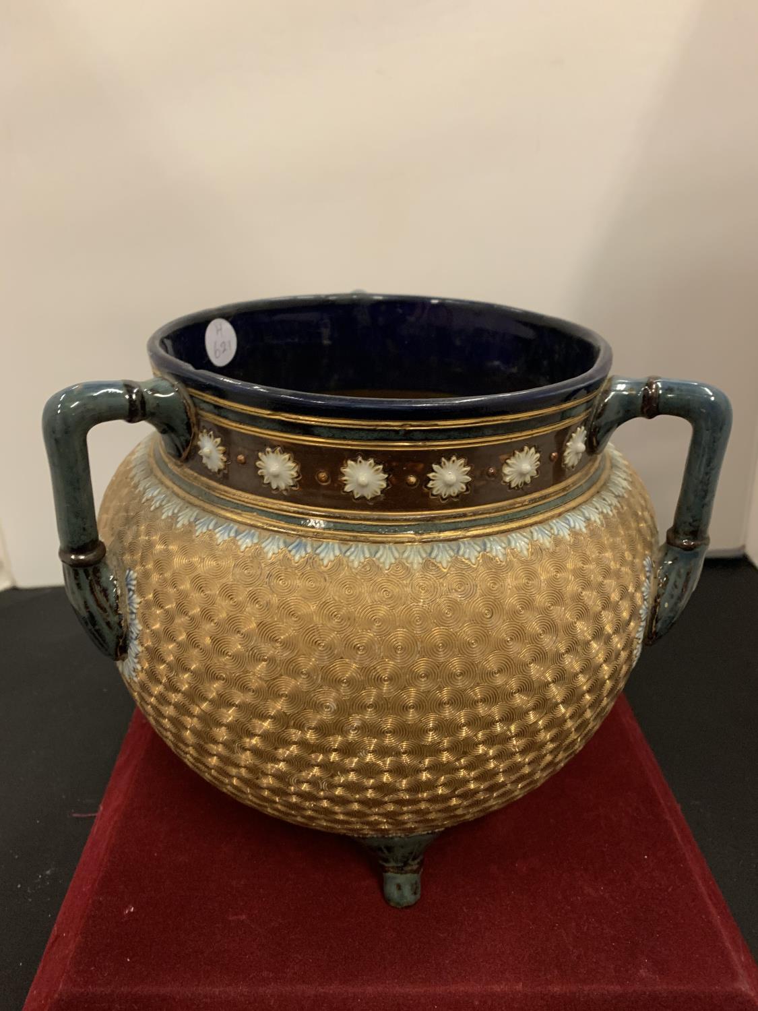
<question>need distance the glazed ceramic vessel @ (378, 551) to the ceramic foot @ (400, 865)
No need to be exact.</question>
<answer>approximately 6 inches</answer>
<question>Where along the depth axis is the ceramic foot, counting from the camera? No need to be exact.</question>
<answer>approximately 18 inches</answer>
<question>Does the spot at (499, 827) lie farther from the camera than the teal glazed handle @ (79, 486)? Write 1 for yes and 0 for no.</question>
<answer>1</answer>
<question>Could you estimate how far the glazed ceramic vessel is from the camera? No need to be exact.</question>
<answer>approximately 14 inches</answer>
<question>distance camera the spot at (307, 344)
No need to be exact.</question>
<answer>approximately 20 inches</answer>
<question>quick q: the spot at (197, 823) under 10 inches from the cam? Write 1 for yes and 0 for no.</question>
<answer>0</answer>
